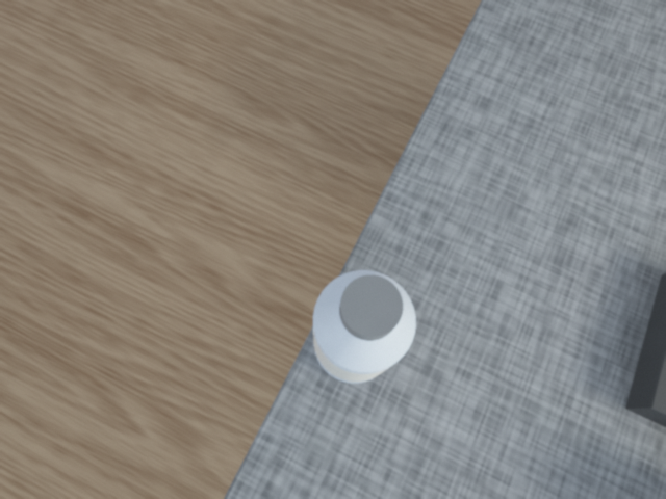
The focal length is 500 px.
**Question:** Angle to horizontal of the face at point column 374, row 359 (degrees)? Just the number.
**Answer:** 58

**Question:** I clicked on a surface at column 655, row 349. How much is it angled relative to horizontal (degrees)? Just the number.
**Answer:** 90

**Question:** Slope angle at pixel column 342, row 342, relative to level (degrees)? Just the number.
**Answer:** 58

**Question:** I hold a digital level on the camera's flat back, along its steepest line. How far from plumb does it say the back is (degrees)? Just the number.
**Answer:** 71

